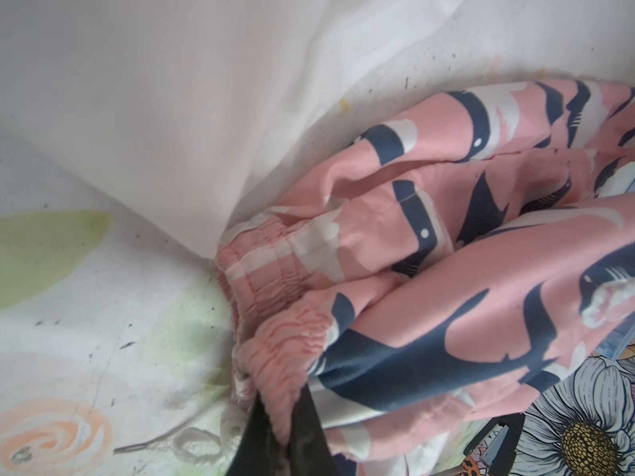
- Checking: how far is the spot at pixel 507,273 from my camera right now? Answer in a sentence.
- The distance between the lens and the spot at pixel 507,273 is 12.3 cm.
- What's the distance from my viewpoint to the spot at pixel 95,424? Answer in a sentence.
- In this image, the depth of the spot at pixel 95,424 is roughly 10.3 cm.
- What's the camera's distance to the spot at pixel 437,244? Answer in a sentence.
- The camera is separated from the spot at pixel 437,244 by 12.5 cm.
- What's the as-the-crow-flies distance from the spot at pixel 97,459 to the spot at pixel 363,84? Answer in a sentence.
- The spot at pixel 363,84 lies at a distance from the spot at pixel 97,459 of about 19.4 cm.
- Give an estimate of the distance between the spot at pixel 199,265 and the spot at pixel 95,424. Answer in a sentence.
- Measured point to point, the spot at pixel 199,265 and the spot at pixel 95,424 are 7.7 cm apart.
